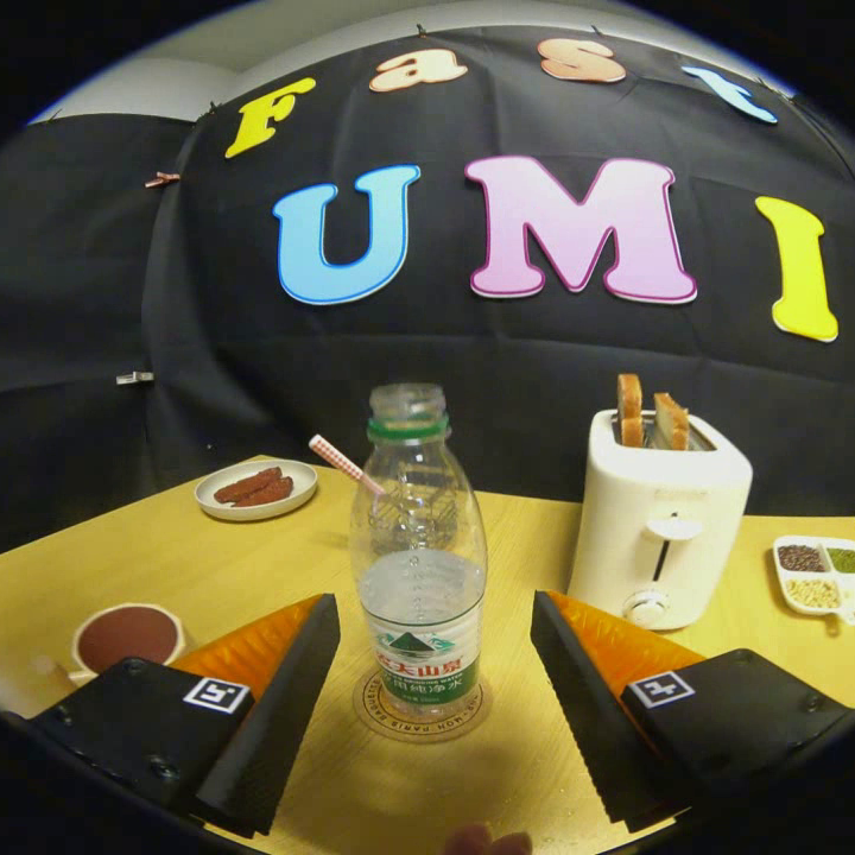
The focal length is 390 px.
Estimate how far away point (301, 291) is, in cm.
64.7
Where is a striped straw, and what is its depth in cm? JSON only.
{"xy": [343, 464], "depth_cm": 32.2}
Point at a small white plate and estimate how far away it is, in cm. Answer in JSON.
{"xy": [221, 508], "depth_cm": 46.2}
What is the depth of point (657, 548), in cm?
21.1
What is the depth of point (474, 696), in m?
0.180
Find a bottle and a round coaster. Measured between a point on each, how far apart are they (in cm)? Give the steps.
Bottle: at (420, 558), depth ≈ 12.7 cm
Round coaster: at (424, 729), depth ≈ 16.2 cm
Difference across the image ≈ 14.1 cm
Depth difference = 16.2 - 12.7 = 3.5 cm
Total distance = √(difference across the image² + depth difference²) = √(14.1² + 3.5²) = 14.5 cm
